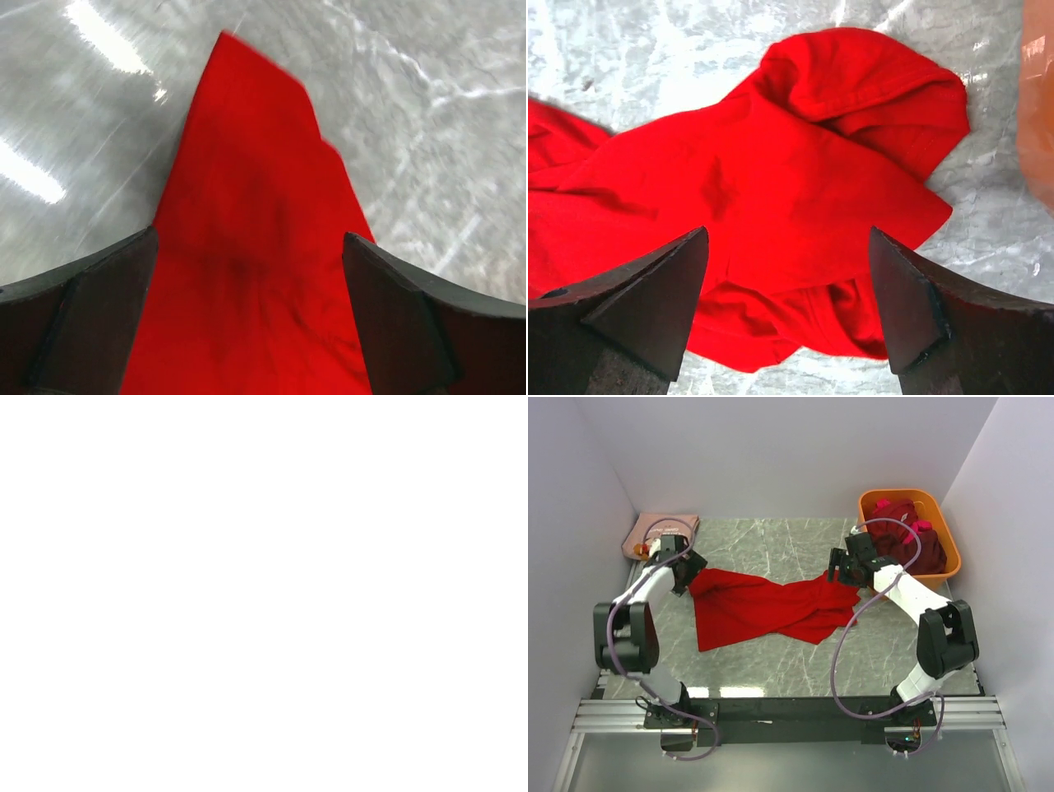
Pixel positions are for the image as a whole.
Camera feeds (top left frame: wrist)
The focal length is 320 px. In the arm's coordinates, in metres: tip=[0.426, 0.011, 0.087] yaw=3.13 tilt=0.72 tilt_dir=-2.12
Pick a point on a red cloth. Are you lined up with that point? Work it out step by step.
Red cloth: at (254, 246)
Spot straight below the gripper: (210, 200)
Error right in the picture ≈ 0.031 m
Error up in the picture ≈ -0.039 m
Picture right, in the arm's axes = (cos(yaw), sin(yaw)) = (cos(3.13), sin(3.13)) = (-1.000, 0.012)
Picture up, in the arm's axes = (-sin(yaw), cos(yaw)) = (-0.012, -1.000)
Move = error right · picture right + error up · picture up = 0.031 · (-1.000, 0.012) + (-0.039) · (-0.012, -1.000) = (-0.031, 0.039) m
Goal = tip + move = (0.426, 0.011) + (-0.031, 0.039) = (0.395, 0.050) m
Length of the move = √((-0.031)² + 0.039²) = 0.050 m
Lined up (within 0.02 m)? 0.050 ≥ 0.02, so no
